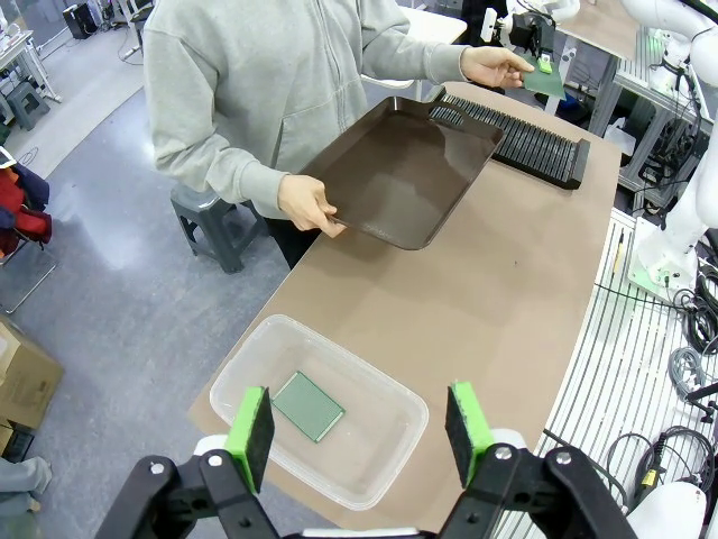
Operator: What's the distance to the point at (404, 158) from the camera position?
a. 1.3 m b. 0.8 m
Robot: b.
Operator: Which one is more distant from the lens: the point at (691, 295) or the point at (113, 90)?
a. the point at (691, 295) b. the point at (113, 90)
Robot: b.
Operator: How far from the camera would you say the point at (84, 240) is?
a. 2.1 m b. 1.1 m
Robot: a.
Operator: How distant is the point at (190, 265) from the point at (691, 295)?
a. 4.4 m b. 2.1 m
Robot: b.
Operator: How far off is the point at (54, 297) from whoever took this picture?
a. 5.4 m b. 1.9 m c. 3.2 m
Robot: b.
Operator: camera to the point at (190, 265) distance pls
a. 4.8 m b. 1.9 m c. 3.0 m d. 7.5 m
Robot: b.
Operator: i need the depth for the point at (445, 152)
a. 1.7 m b. 0.4 m c. 0.8 m d. 0.2 m
Robot: c.
Operator: how far the point at (445, 152) from the point at (84, 240)
a. 2.3 m b. 9.6 m c. 3.7 m d. 5.9 m
Robot: a.
